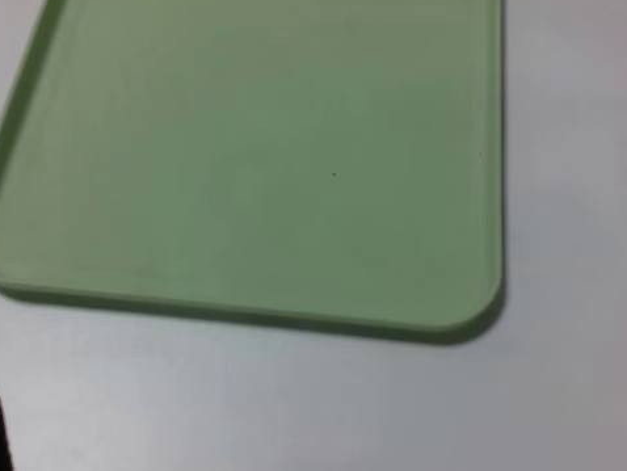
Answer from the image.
Tell me how far into the scene the green tray at pixel x=274, y=117 sits, measured from the camera. Roughly is fine.
44 cm
Tell me how far into the scene the white table at pixel x=588, y=117 sits, measured from the camera. Roughly is fine.
44 cm
Tell me how far into the scene the surface at x=597, y=134 sits, measured from the camera. Roughly is fine.
44 cm
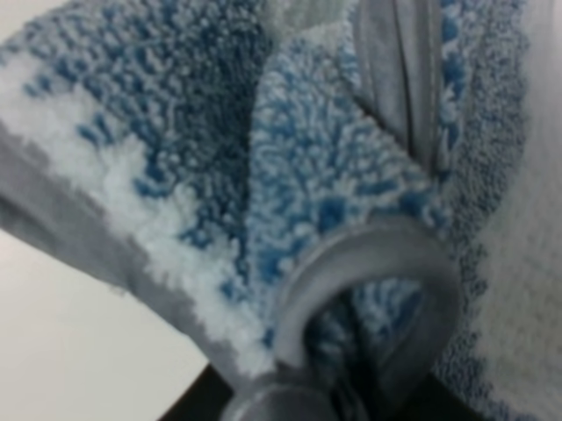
Tell me how far into the scene the surface at x=62, y=372 sits, measured from the camera. Roughly is fine.
23 cm
Tell me how far into the scene the surface at x=28, y=396 sits, measured from the camera. Roughly is fine.
23 cm
Tell me how far into the scene the surface at x=51, y=394 sits, measured from the camera. Roughly is fine.
23 cm
